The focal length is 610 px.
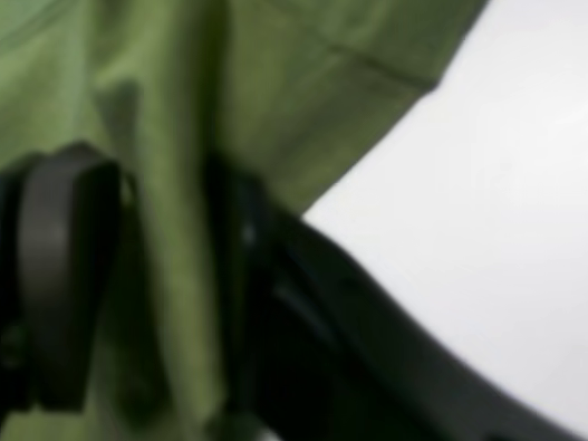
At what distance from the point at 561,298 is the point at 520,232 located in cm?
1.1

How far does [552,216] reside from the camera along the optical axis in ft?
0.349

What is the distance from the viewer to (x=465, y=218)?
110 mm

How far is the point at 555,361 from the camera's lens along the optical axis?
10.5 cm

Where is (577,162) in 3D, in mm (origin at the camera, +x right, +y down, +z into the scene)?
(41, -9, 106)

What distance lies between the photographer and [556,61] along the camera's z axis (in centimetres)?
10.8

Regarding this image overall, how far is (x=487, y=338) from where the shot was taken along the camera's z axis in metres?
0.108

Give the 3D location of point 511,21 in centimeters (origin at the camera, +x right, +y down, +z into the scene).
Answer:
(3.3, -3.2, 11.0)

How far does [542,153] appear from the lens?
107mm

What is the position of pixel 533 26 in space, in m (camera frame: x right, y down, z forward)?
(0.036, -0.031, 0.109)

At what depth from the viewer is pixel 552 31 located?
0.108m

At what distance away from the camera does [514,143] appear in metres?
0.109

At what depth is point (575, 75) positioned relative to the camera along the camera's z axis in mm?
107
